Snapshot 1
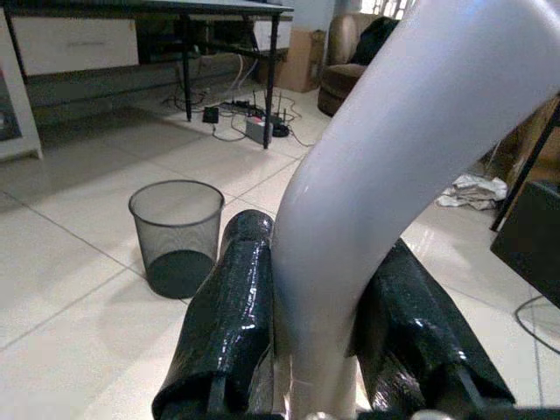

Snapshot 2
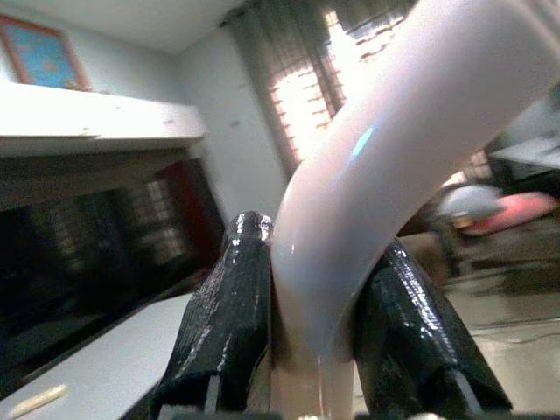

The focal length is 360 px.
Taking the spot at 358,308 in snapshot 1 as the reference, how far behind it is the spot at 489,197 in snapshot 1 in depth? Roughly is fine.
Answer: roughly 1380 mm
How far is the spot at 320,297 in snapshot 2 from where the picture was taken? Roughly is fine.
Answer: roughly 65 mm
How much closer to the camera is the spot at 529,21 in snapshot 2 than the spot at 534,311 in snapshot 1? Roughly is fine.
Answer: 926 mm
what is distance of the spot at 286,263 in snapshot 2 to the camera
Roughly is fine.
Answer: roughly 66 mm
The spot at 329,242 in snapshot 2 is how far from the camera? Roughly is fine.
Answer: roughly 62 mm
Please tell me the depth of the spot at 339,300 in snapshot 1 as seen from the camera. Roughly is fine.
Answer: roughly 65 mm
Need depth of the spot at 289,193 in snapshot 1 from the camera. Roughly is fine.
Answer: roughly 68 mm
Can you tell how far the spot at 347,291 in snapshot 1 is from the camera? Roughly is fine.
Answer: roughly 64 mm
